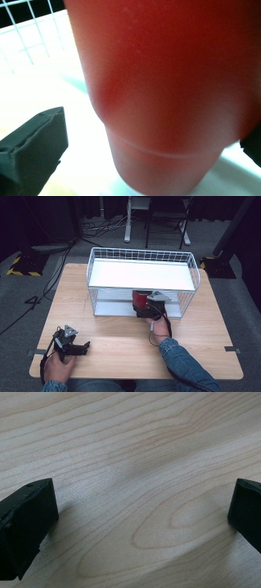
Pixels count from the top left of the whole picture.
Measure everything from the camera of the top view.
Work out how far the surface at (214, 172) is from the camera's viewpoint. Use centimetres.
14.1 centimetres
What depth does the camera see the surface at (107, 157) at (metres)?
0.151 metres
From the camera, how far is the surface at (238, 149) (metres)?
0.154 metres
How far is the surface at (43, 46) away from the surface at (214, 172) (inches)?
12.7 inches
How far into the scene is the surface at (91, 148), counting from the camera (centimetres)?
15.8 centimetres
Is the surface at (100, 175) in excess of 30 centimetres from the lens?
no
